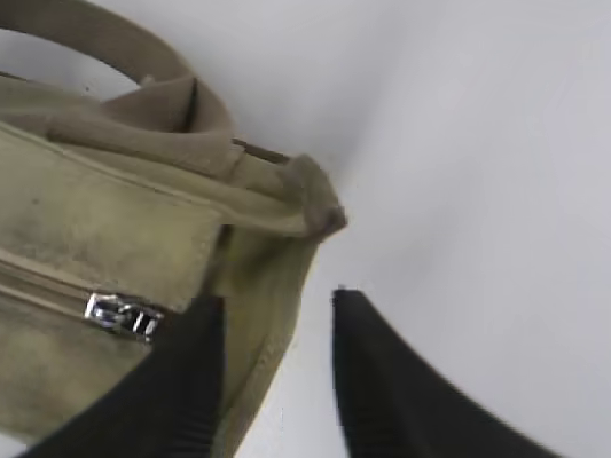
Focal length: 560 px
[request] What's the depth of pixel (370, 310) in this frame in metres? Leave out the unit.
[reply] 0.108
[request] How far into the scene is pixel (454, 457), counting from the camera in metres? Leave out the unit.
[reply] 0.066
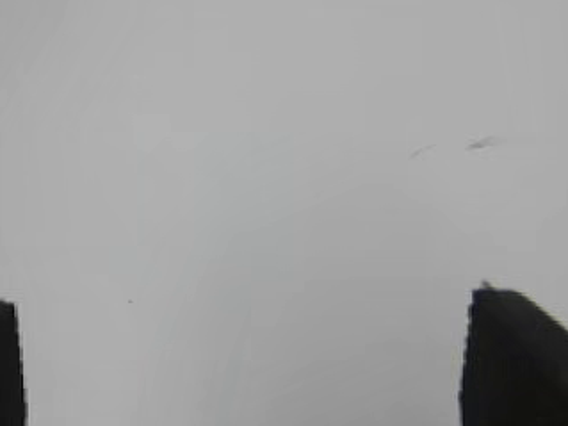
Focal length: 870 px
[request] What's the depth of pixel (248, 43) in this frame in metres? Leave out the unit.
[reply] 0.395
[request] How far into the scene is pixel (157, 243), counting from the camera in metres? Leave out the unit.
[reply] 0.338
